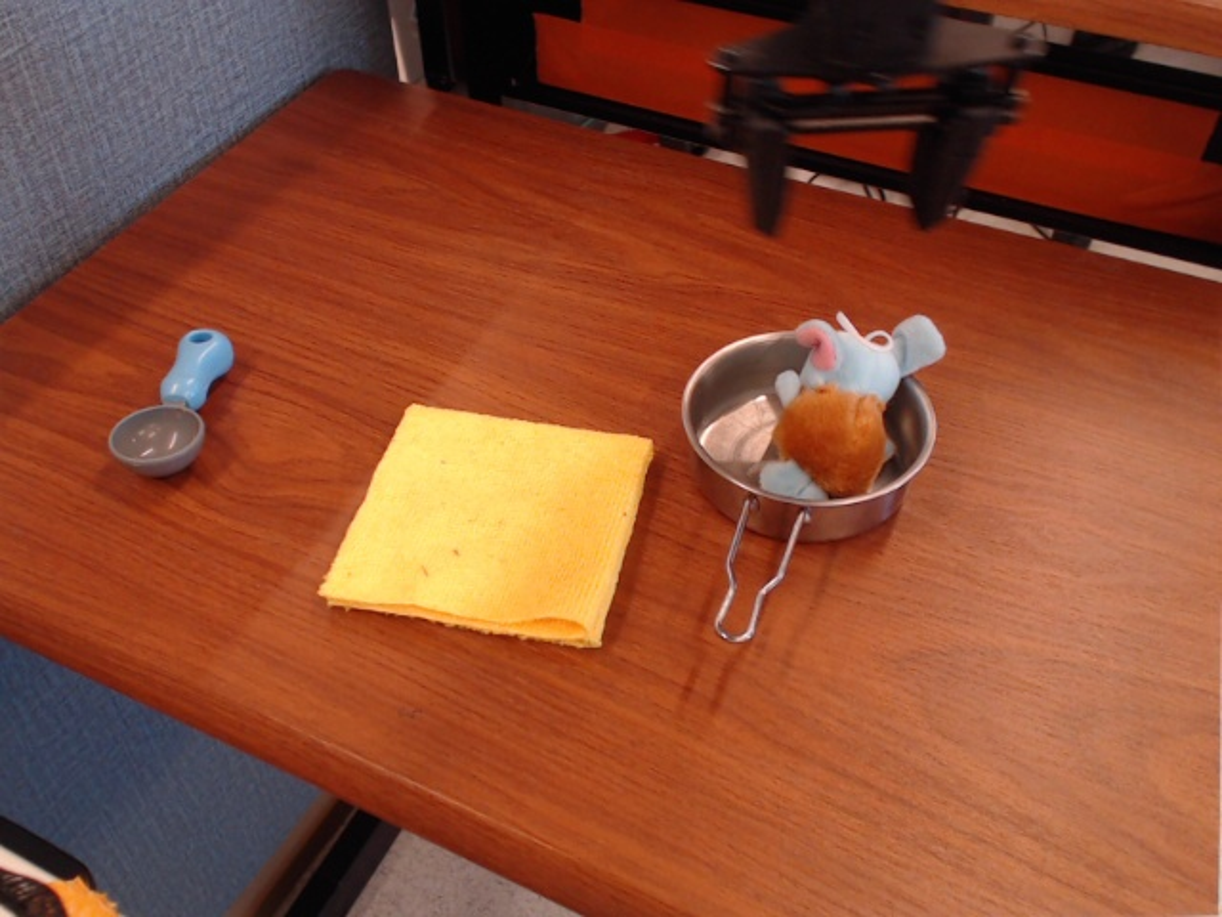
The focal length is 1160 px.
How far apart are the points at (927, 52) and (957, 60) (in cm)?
1.0
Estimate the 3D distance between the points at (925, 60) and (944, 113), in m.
0.024
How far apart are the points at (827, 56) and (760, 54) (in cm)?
2.1
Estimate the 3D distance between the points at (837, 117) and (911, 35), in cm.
3.8
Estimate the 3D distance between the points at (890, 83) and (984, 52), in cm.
3.3
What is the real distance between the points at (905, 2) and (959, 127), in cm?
5.0
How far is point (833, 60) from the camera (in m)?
0.359
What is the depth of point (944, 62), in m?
0.362
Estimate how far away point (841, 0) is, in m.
0.344
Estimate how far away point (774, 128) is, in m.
0.371
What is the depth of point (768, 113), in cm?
37.2
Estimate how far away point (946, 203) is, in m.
0.403
